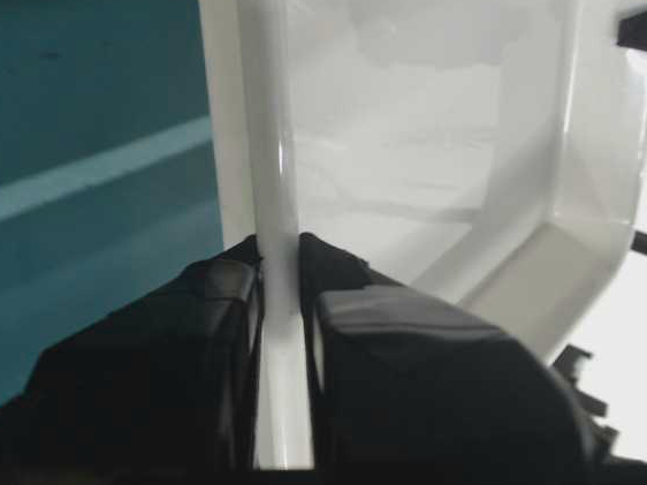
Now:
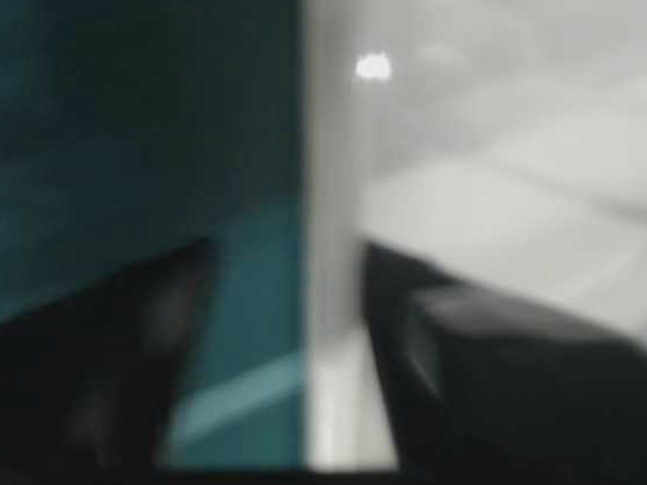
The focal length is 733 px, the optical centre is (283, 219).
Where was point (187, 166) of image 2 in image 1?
out of view
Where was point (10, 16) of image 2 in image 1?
out of view
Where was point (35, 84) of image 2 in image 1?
out of view
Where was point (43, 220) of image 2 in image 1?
out of view
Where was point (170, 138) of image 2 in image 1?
out of view
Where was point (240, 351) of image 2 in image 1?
out of view
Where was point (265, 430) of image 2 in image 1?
out of view
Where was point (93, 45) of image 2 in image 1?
out of view
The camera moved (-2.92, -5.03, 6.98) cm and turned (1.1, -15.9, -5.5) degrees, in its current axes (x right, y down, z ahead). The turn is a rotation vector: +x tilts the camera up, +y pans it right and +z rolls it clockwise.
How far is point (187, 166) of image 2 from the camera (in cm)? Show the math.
In image 1: out of view, so can't triangulate
Estimated depth ≈ 17.0 cm
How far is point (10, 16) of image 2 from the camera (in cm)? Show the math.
In image 1: out of view, so can't triangulate
Estimated depth ≈ 13.7 cm
